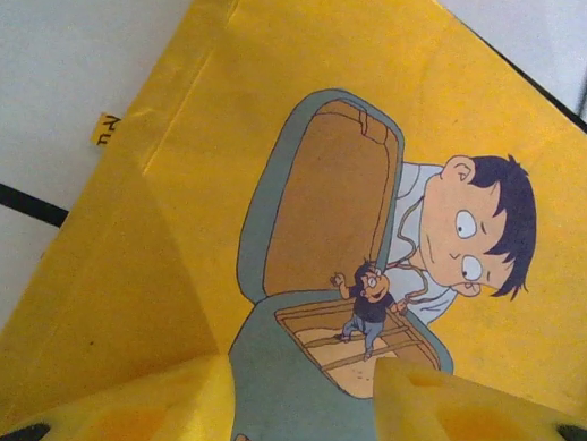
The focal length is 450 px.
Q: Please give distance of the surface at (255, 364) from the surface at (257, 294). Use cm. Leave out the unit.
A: 1.5
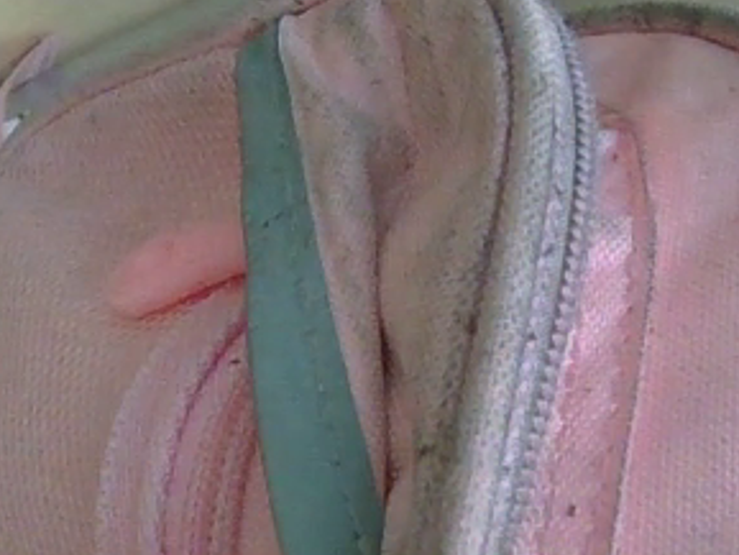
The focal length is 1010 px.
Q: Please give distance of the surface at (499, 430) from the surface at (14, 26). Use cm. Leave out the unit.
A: 48.5
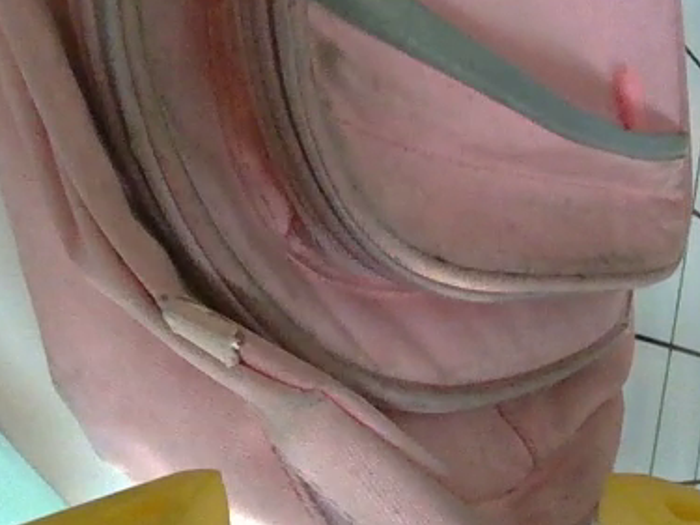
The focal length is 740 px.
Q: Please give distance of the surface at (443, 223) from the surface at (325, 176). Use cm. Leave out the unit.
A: 3.7
